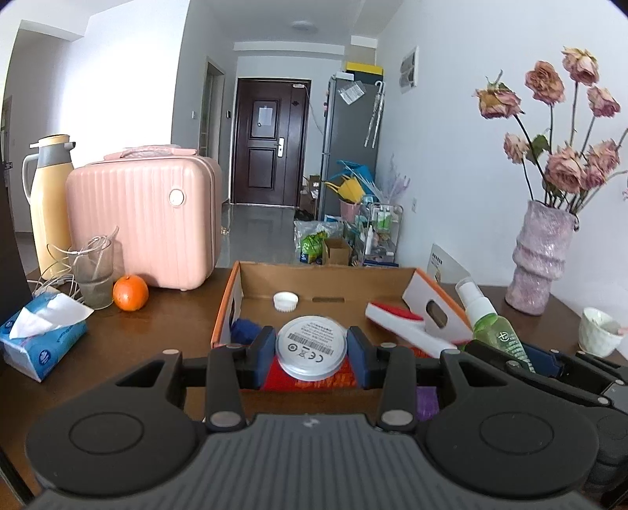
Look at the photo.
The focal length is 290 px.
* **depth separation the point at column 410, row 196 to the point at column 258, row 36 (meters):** 1.3
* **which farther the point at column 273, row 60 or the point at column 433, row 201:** point at column 273, row 60
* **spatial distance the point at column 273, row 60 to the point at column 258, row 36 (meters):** 0.6
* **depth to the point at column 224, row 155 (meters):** 4.1
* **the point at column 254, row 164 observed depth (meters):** 4.5
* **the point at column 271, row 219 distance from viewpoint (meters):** 4.0
